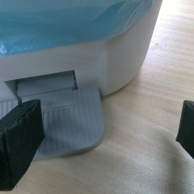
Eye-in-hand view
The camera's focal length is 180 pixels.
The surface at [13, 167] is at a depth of 2.5 in.
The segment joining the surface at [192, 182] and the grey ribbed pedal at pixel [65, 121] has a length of 3.2 in.
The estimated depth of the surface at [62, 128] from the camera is 3.9 in.
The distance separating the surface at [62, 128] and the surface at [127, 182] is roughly 2.0 in.
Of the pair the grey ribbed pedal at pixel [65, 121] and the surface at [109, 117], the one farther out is the surface at [109, 117].
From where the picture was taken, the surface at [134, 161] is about 4.3 in away.
